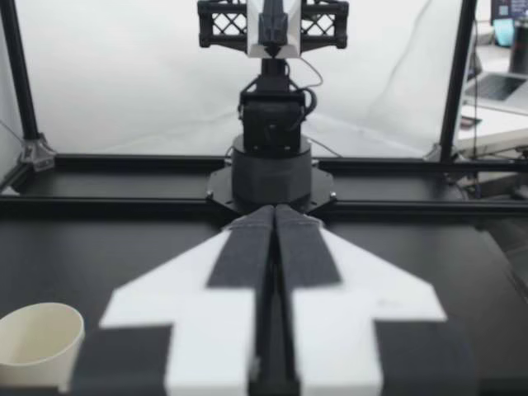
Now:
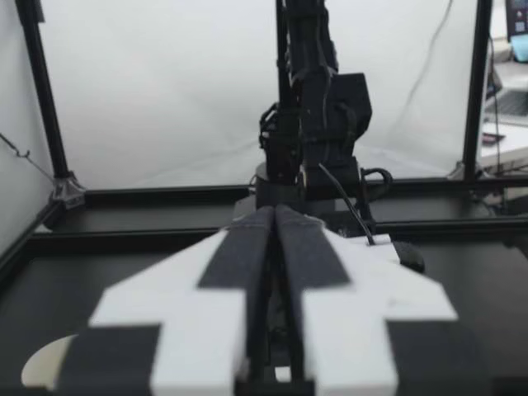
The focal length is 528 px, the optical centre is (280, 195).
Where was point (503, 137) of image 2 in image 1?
[480, 121]
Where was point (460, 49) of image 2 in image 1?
[445, 29]
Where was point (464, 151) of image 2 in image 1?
[441, 133]
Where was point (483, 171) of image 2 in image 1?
[458, 153]
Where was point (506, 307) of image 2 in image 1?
[473, 290]
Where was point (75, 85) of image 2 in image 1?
[48, 43]
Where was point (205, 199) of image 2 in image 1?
[180, 168]
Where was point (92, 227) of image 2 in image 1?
[62, 191]
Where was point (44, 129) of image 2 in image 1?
[14, 88]
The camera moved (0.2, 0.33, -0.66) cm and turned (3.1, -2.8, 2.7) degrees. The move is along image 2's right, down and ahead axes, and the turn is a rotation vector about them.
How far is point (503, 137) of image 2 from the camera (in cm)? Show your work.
Same point in image 1: (480, 121)
Lens distortion: small
With the camera's turn undone = (480, 121) rotated by (-3.1, 2.8, -2.7) degrees = (506, 139)
Disparity in x = 506 - 503 = 3 px, too small to triangulate
Estimated depth ≈ 105.6 cm
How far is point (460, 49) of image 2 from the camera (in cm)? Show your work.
Same point in image 1: (445, 29)
Lens distortion: small
With the camera's turn undone = (445, 29) rotated by (-3.1, 2.8, -2.7) degrees = (463, 49)
Disparity in x = 463 - 460 = 3 px, too small to triangulate
Estimated depth ≈ 81.5 cm
